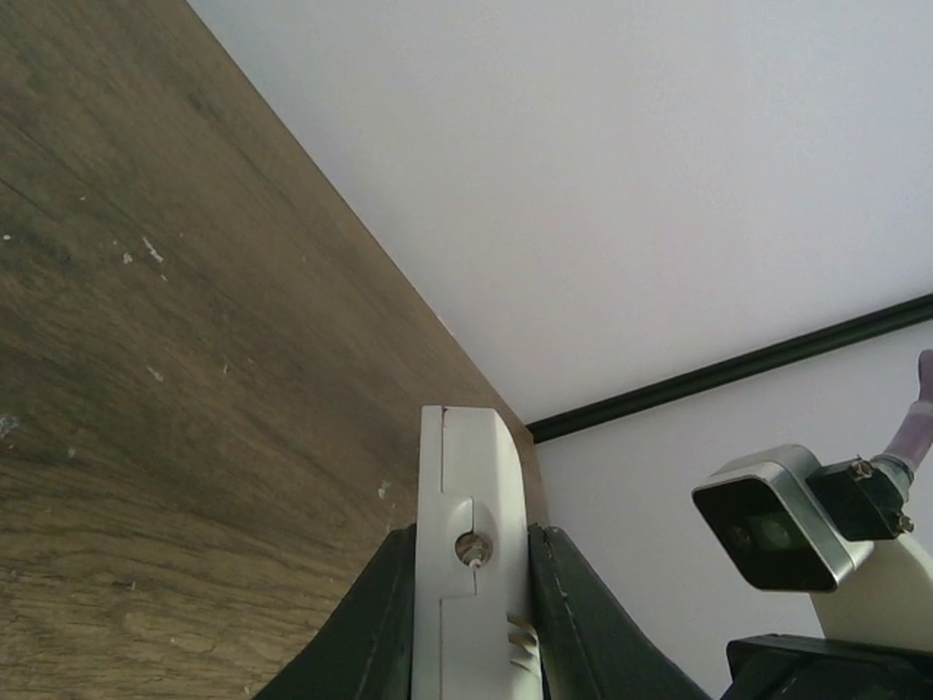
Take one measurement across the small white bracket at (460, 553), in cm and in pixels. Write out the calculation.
Real span ≈ 1.6 cm
Opposite edges: (416, 553), (526, 553)
Span in the image = 526 - 416 = 110 px
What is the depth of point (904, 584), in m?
0.171
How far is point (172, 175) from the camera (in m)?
0.335
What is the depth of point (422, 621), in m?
0.074
